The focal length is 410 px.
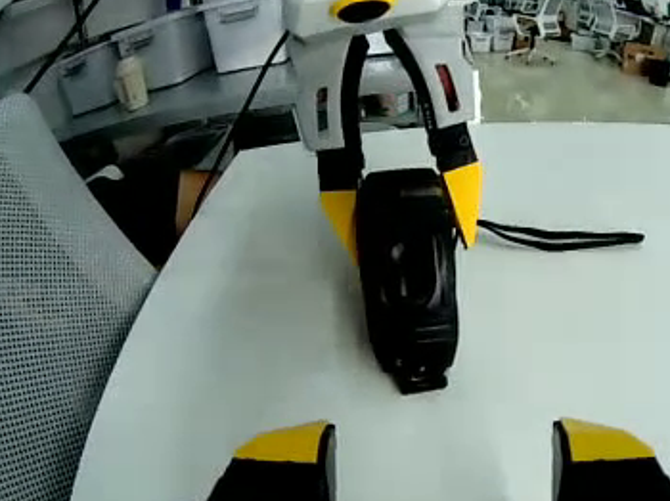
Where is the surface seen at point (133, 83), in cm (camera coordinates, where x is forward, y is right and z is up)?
(101.6, -62.4, 46.1)

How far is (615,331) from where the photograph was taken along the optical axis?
0.187m

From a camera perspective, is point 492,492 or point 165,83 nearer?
point 492,492

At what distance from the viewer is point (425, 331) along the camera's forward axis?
0.179 m

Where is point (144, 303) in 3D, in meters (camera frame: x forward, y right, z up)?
(0.308, -0.160, -0.043)

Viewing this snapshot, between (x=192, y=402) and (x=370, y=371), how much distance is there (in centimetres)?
10.5

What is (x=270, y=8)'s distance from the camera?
1005 mm

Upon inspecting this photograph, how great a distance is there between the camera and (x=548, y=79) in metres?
3.164

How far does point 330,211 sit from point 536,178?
0.224 m

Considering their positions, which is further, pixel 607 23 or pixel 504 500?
pixel 607 23

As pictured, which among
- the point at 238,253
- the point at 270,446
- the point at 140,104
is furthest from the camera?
the point at 140,104

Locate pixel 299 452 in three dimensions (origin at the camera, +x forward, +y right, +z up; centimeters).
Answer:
(9.6, -1.2, -5.1)

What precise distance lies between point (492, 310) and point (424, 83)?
0.448 feet

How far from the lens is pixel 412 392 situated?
191 millimetres

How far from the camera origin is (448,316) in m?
0.178

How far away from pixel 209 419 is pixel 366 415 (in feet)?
0.284

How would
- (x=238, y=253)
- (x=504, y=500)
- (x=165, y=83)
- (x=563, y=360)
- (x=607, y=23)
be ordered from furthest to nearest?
(x=607, y=23) > (x=165, y=83) > (x=238, y=253) > (x=563, y=360) > (x=504, y=500)

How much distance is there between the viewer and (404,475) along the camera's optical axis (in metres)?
0.158

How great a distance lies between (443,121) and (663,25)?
504.1cm

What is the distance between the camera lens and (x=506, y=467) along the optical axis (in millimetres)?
148

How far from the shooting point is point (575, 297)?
0.710ft

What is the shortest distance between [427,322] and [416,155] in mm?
270

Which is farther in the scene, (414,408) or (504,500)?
(414,408)
